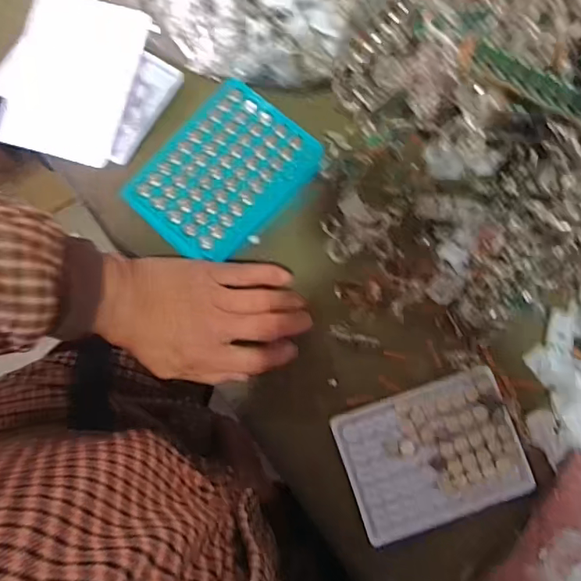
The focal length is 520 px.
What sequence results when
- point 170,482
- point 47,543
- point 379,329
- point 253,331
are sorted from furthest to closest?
point 379,329
point 253,331
point 170,482
point 47,543

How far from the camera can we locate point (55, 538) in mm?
207

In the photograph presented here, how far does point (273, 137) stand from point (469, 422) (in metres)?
0.264

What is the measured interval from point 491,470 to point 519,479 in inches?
0.87

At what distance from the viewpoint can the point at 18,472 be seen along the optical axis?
258mm

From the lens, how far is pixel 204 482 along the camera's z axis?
0.351 m

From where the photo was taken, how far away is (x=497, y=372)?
0.397 m

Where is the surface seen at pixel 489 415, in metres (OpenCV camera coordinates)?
(0.148, 0.093, 0.383)

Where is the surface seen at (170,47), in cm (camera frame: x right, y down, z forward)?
(-10.0, -20.3, 43.1)

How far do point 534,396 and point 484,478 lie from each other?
7.3cm

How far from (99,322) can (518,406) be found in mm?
318

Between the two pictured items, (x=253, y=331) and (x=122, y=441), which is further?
(x=253, y=331)

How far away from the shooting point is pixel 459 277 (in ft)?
1.291

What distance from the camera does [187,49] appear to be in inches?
16.84

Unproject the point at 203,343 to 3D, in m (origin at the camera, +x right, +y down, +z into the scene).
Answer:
(-0.062, 0.038, 0.366)

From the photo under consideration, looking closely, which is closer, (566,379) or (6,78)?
(566,379)

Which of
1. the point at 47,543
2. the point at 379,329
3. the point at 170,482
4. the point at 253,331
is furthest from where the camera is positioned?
the point at 379,329

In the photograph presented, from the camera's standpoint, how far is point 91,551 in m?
0.211

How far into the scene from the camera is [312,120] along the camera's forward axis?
1.461ft

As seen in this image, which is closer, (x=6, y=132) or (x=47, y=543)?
(x=47, y=543)

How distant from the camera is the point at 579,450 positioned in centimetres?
37.3

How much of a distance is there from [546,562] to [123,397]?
37.2 cm

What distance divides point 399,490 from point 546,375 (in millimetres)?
142
